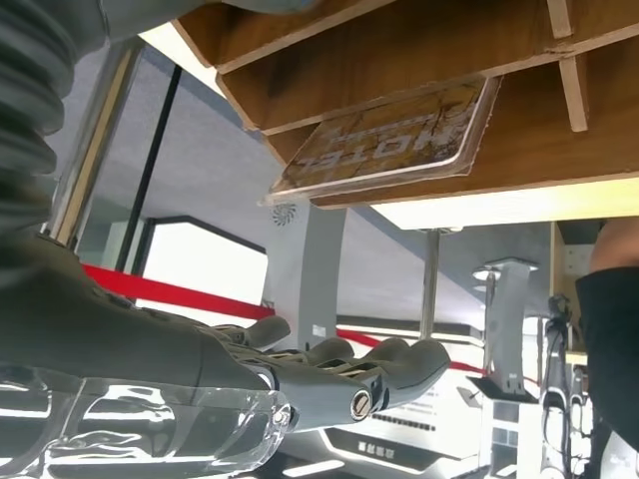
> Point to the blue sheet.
No blue sheet visible
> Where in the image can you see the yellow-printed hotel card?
387,140
